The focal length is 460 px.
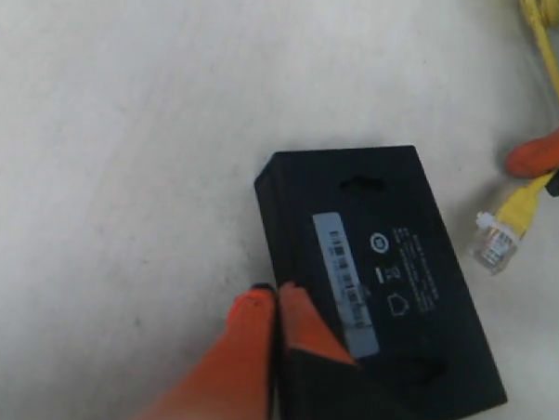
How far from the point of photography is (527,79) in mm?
237

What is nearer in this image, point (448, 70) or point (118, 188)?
point (118, 188)

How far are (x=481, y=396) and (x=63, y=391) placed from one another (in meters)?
0.110

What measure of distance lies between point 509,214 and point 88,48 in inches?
6.29

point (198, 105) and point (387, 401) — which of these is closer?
point (387, 401)

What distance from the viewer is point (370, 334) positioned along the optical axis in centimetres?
12.2

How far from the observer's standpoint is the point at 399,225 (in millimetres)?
139

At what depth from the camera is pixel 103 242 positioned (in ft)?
0.437

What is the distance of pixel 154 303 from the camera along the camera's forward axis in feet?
0.432

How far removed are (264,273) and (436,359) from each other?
0.055 metres

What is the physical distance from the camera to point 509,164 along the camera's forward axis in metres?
0.199

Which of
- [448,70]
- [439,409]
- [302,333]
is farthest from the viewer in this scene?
[448,70]

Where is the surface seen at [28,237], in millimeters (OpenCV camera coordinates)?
(-69, 7, 127)

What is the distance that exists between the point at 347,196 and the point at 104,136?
0.079m

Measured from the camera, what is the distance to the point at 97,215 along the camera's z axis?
136mm

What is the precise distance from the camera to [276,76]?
180 mm

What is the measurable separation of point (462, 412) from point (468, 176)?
0.103 metres

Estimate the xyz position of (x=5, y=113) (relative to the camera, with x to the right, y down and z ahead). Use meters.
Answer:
(-0.083, -0.029, 0.138)

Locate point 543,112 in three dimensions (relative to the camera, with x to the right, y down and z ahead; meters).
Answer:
(0.132, -0.049, 0.231)

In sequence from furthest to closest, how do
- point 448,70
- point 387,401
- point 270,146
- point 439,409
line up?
point 448,70 > point 270,146 > point 439,409 > point 387,401

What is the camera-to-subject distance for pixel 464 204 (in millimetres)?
188

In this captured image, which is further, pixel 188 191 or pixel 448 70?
pixel 448 70

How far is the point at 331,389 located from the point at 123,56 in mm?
135
